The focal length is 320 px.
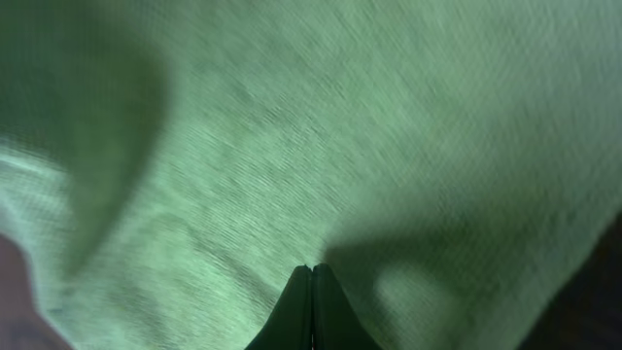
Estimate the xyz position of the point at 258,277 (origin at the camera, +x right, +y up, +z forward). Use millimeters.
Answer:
(-18, -38, 115)

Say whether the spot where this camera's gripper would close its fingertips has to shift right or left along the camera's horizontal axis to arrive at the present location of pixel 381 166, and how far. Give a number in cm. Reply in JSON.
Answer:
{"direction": "right", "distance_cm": 2.1}

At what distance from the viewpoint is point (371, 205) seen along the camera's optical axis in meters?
0.092

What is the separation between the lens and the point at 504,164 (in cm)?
7.6

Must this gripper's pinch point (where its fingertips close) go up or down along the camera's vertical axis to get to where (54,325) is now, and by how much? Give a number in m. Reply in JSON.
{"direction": "down", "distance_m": 0.055}

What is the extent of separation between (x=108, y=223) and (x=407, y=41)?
155mm

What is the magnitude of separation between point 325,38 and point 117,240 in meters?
0.136

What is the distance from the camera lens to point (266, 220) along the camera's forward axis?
112mm

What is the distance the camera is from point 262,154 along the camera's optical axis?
0.111 m

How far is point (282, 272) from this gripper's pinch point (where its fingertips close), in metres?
0.017

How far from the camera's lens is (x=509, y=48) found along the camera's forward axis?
76 mm

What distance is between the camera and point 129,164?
144 millimetres

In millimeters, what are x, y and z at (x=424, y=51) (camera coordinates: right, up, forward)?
(31, 33, 85)

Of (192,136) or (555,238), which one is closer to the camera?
(555,238)

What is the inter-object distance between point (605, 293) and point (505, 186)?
0.099ft

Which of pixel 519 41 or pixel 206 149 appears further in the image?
pixel 206 149

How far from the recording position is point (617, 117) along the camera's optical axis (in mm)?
67

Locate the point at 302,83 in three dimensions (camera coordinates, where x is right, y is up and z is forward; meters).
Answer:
(-0.002, 0.029, 0.102)

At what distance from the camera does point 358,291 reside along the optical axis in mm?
96

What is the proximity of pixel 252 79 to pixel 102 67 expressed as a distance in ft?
0.278

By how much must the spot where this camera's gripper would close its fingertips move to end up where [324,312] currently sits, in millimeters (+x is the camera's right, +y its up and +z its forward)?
(3, 6, -30)

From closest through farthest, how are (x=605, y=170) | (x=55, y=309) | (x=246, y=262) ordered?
(x=605, y=170)
(x=246, y=262)
(x=55, y=309)

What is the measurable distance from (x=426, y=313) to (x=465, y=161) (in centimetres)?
4.3

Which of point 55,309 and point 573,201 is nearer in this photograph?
point 573,201

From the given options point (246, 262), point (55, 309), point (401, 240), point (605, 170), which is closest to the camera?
point (605, 170)

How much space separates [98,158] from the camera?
0.496 feet
